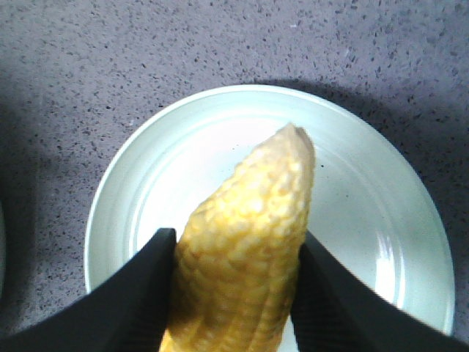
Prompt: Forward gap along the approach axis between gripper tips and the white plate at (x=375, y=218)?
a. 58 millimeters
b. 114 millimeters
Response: a

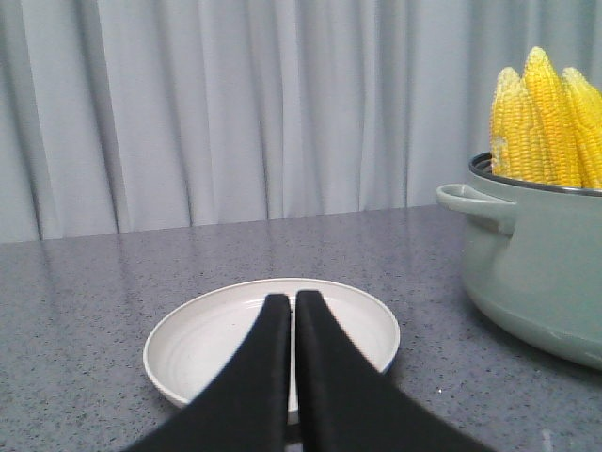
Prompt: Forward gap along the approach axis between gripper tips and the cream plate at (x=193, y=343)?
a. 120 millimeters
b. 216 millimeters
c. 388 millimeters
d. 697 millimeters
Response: b

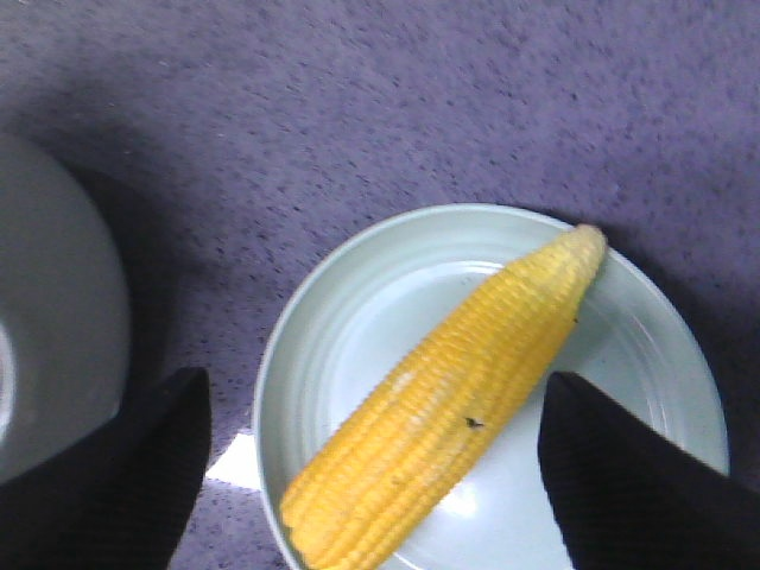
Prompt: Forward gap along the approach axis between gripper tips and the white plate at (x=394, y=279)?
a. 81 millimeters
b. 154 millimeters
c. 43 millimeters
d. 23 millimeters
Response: b

